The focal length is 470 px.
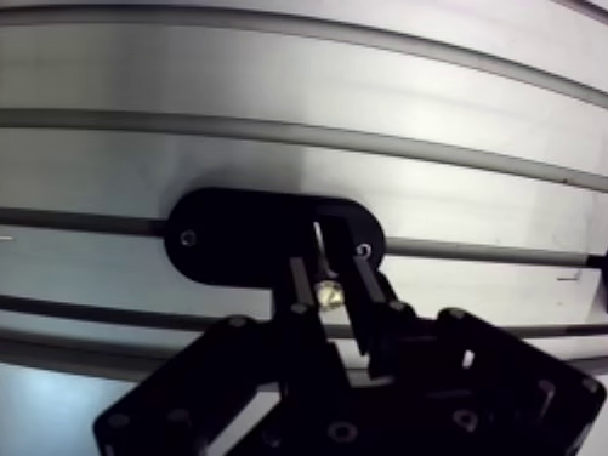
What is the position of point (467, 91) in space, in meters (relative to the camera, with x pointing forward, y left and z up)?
(0.215, -0.083, 0.067)

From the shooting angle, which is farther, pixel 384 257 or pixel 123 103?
pixel 384 257

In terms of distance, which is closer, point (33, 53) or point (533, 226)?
point (33, 53)

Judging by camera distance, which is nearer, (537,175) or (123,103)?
(123,103)

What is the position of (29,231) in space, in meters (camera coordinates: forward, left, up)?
(0.201, 0.134, -0.001)

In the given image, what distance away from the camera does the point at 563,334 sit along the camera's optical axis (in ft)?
0.922

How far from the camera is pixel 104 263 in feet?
0.699

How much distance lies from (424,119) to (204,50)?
4.23 inches

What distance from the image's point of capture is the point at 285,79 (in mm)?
201

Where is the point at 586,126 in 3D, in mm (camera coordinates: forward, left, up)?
(232, -167, 58)

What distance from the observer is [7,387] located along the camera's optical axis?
0.212 m

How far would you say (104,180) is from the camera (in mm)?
201

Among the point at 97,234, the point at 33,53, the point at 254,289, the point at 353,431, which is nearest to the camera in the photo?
the point at 353,431

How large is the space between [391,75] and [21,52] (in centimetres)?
17.4

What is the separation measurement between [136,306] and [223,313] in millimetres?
45

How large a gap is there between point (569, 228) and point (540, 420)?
0.185m

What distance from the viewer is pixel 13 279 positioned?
20.7 centimetres

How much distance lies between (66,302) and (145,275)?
0.049 metres

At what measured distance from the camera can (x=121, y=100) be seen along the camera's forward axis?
0.191 m

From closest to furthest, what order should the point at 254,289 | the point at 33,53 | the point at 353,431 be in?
1. the point at 353,431
2. the point at 33,53
3. the point at 254,289

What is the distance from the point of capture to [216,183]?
0.691ft

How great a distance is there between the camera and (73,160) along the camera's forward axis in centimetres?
19.6

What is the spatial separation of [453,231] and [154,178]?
15.2 cm
